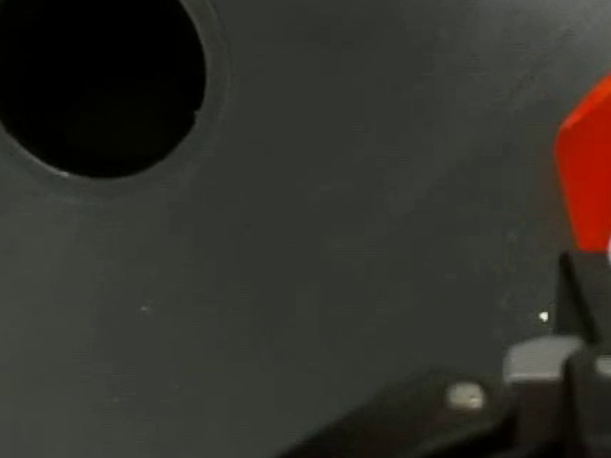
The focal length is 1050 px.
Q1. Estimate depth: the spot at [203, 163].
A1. 36.7 cm

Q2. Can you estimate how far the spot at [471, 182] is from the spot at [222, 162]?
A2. 8.6 cm

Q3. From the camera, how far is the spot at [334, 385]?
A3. 38.8 cm

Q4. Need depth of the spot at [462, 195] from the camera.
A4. 36.1 cm

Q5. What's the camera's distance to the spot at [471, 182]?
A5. 35.9 cm

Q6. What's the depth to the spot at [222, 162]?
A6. 36.6 cm

